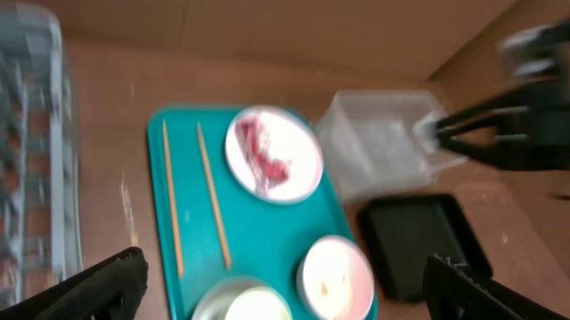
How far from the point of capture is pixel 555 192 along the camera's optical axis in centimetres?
75.8

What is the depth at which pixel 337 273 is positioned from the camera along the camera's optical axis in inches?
17.74

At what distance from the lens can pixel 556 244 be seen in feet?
2.513

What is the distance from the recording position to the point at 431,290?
3.56 inches

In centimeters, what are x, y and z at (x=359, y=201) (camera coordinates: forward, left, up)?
(57.3, -14.5, -8.1)

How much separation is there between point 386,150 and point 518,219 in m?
0.453

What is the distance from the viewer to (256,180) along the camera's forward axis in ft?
1.583

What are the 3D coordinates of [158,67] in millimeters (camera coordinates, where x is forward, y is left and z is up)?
(528, 235, 172)

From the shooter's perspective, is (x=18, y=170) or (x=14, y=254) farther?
(x=18, y=170)

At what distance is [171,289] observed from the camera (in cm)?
35.2

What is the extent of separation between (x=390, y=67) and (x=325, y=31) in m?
0.296

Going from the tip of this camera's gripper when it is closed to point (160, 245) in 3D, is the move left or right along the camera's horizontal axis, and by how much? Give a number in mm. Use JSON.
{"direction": "left", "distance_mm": 165}

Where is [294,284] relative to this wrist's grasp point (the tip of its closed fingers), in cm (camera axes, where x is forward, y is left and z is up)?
(33.8, -1.4, -15.2)

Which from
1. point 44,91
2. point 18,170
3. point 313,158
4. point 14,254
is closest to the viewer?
point 14,254

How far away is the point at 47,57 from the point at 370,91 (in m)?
0.687

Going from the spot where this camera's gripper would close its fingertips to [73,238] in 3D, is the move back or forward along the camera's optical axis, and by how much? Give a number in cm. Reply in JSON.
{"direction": "forward", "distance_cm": 20.4}

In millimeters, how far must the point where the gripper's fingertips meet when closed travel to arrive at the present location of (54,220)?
269

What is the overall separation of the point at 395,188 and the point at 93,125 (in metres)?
0.548

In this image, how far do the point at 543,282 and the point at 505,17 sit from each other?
706 millimetres

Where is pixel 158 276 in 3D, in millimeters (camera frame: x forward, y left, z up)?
(365, 161, -148)

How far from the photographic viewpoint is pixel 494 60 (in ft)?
2.755

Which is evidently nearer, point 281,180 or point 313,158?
point 281,180

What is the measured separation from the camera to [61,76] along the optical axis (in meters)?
0.339

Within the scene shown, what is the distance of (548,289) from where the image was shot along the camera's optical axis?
0.686m

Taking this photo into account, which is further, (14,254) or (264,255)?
(264,255)

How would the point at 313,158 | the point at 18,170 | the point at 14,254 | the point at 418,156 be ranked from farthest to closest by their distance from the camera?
the point at 418,156
the point at 313,158
the point at 18,170
the point at 14,254

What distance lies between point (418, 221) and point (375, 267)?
0.169 meters
